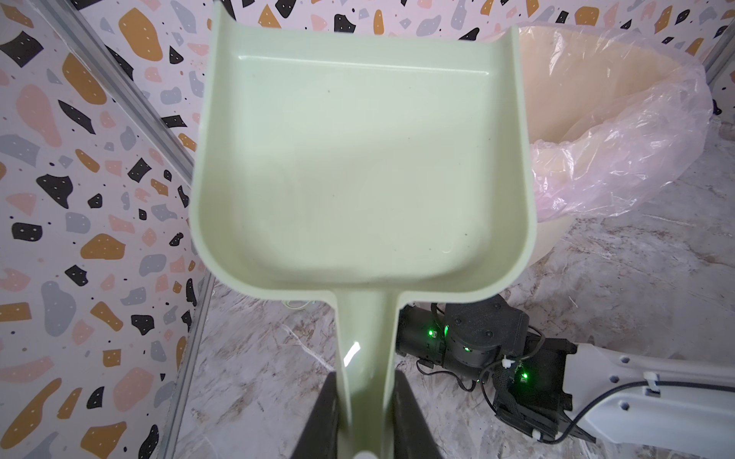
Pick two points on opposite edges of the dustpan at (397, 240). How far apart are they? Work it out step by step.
Actual size: about 11.4 cm
Edges: (191, 224), (532, 252)
Size in the image = sqrt((532 - 191)^2 + (252 - 224)^2) = 342 px
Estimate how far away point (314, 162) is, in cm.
11.3
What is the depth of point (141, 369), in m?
0.419
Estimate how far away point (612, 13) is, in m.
0.496
